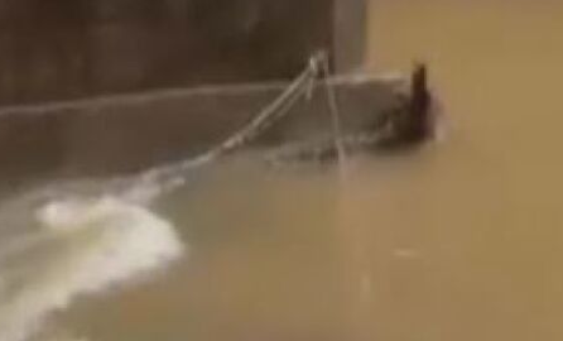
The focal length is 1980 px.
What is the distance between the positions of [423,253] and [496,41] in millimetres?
6386

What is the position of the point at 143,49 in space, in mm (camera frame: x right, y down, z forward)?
(-842, -734, 12065)

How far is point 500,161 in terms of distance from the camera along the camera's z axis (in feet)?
39.7

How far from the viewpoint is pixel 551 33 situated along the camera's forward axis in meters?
16.9

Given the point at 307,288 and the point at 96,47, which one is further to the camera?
the point at 96,47

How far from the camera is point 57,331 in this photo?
9.59 meters

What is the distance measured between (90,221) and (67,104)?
1084mm

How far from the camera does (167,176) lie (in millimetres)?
11741

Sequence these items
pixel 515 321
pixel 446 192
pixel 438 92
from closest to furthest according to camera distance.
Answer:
pixel 515 321 → pixel 446 192 → pixel 438 92

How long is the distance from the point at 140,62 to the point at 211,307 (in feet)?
8.44

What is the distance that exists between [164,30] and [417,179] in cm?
181

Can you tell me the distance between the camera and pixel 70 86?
11.9 m

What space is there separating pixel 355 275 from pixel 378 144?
6.71ft

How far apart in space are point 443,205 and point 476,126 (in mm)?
1797

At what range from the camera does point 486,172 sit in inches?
467

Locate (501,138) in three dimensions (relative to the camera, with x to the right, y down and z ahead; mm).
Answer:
(1410, -206, 12671)

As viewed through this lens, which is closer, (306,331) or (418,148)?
(306,331)

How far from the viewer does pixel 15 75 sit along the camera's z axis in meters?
11.8

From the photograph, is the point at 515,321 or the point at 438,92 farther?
the point at 438,92

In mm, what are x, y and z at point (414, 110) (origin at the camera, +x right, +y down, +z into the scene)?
(820, -369, 12189)

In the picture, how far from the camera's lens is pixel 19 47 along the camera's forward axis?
38.7 ft

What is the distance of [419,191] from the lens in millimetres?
11578

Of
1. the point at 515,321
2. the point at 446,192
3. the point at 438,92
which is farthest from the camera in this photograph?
the point at 438,92
